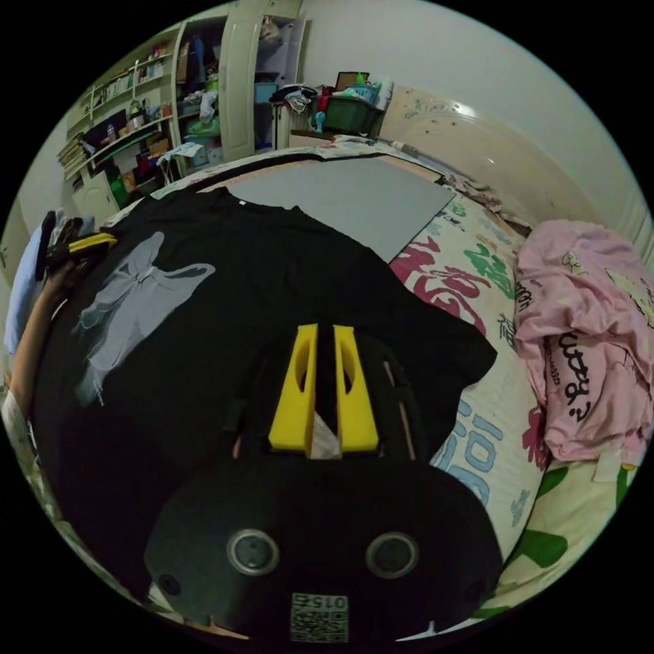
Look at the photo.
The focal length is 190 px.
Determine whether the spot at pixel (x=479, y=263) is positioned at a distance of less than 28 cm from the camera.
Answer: No.
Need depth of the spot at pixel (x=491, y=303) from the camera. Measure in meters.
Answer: 0.432
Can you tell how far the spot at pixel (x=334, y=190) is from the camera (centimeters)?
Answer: 63.9
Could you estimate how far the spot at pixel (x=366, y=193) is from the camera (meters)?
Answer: 0.665
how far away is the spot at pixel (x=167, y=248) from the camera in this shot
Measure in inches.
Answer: 15.4
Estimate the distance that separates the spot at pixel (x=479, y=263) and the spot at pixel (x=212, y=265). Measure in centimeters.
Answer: 81.0
